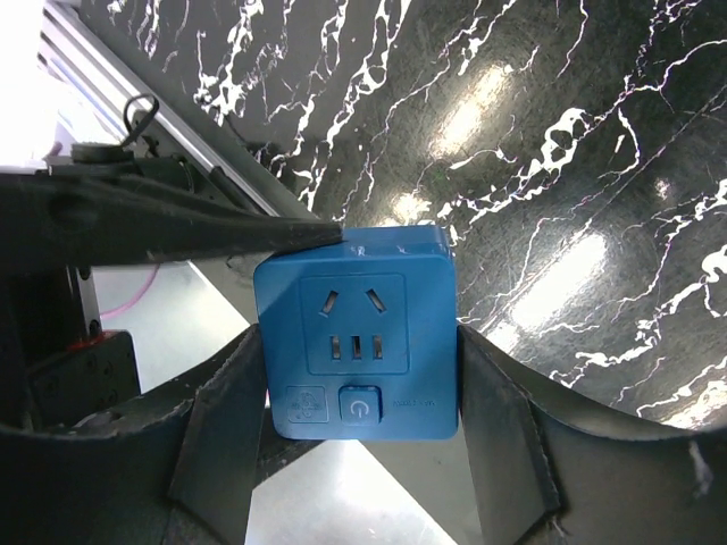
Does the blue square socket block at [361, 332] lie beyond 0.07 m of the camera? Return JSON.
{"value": true}
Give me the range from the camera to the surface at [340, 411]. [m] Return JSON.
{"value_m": 0.133}
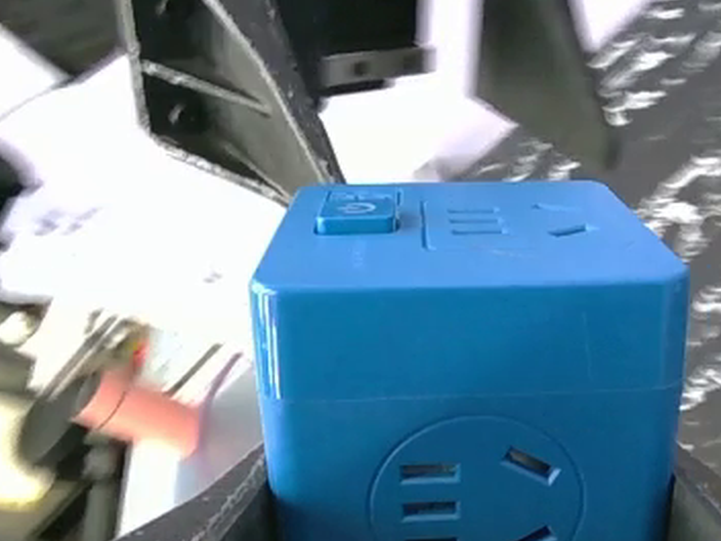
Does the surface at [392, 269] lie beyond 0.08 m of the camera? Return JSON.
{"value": true}
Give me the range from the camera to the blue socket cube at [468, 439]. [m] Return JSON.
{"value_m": 0.105}
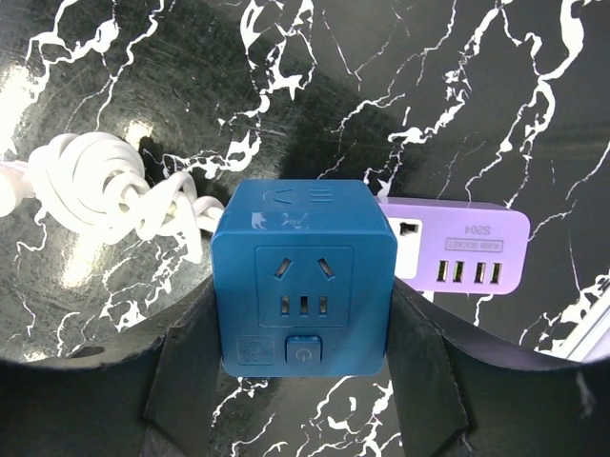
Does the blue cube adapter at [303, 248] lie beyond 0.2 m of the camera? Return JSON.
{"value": false}
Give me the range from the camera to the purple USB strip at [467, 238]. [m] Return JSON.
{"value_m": 0.207}
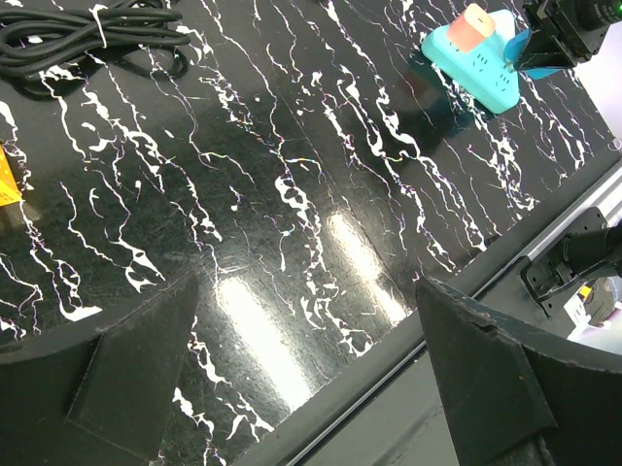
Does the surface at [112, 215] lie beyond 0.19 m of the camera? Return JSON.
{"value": true}
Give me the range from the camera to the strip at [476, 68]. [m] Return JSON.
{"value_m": 0.498}
